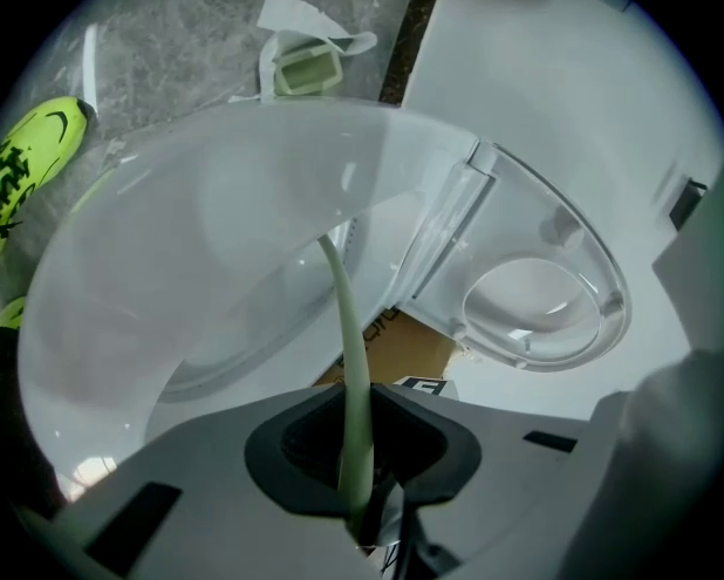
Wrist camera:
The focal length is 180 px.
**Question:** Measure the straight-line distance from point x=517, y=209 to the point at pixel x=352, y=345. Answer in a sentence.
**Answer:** Between point x=517, y=209 and the point at pixel x=352, y=345, the distance is 29.3 centimetres.

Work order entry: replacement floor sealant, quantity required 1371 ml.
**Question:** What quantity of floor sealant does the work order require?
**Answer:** 1371 ml

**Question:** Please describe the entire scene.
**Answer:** A wide-angle view looks past a gripper toward a large, glossy white object with a rounded form and an attached oval part at the right. The gripper holds a curved, pale green rod-like item that extends into the opening. Grey flooring, a bright yellow-green shoe and a small pale green container beside some white material are visible around it.

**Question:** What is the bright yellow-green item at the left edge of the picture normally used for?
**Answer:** It is a shoe, which is worn to protect and support the foot.

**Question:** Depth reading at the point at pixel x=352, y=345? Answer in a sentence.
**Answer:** Looking through the camera, the point at pixel x=352, y=345 is about 11.4 centimetres away.

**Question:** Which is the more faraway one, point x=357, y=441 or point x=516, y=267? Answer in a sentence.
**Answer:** Of the two, point x=357, y=441 and point x=516, y=267, the farther is point x=516, y=267.

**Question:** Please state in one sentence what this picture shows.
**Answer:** A gripper holds a slender, curved, pale green item over a glossy white rounded object that has an opening in it.

